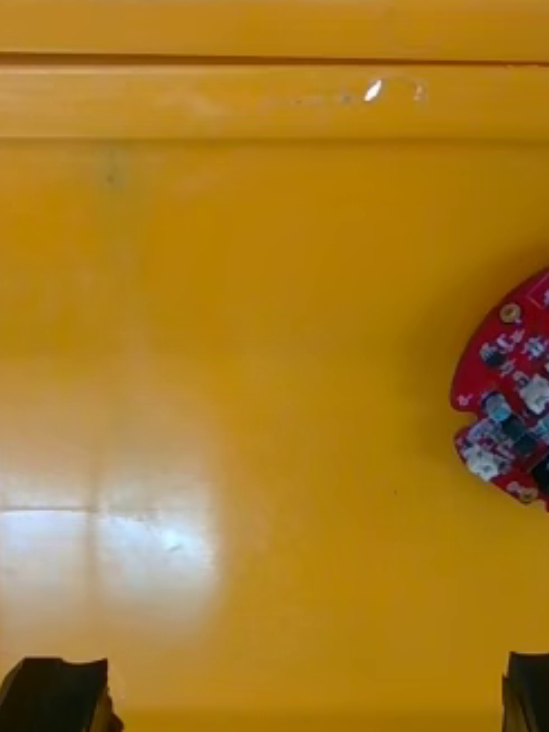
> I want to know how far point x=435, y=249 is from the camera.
25.2 centimeters from the camera.
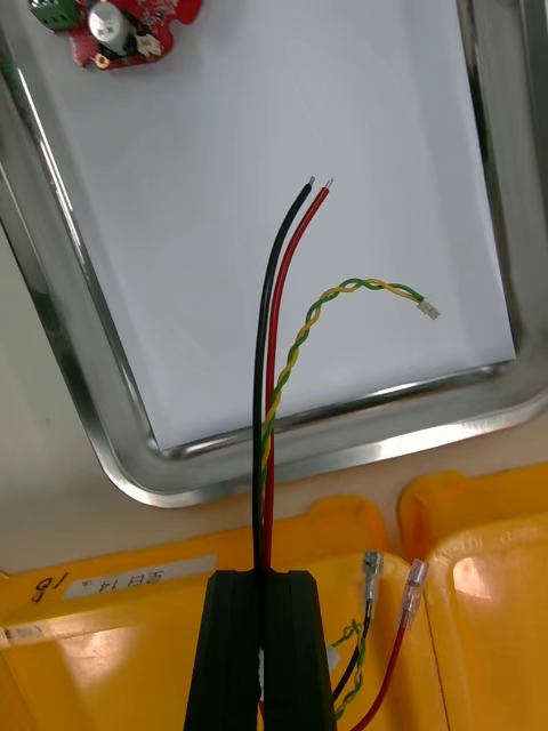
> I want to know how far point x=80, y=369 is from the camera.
23.0 centimeters from the camera.
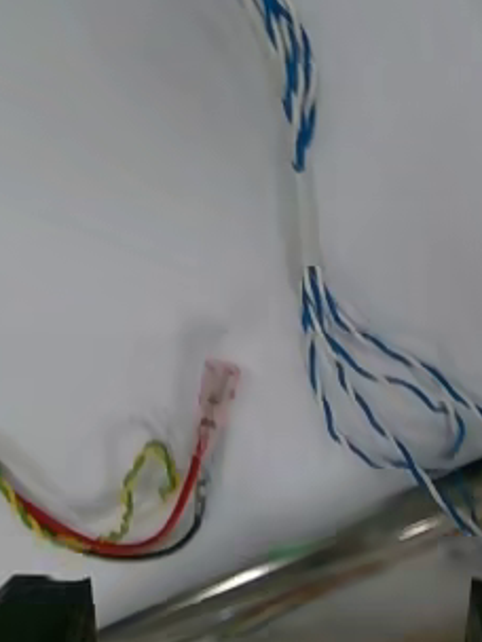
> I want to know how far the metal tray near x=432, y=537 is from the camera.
19.5 centimeters from the camera.
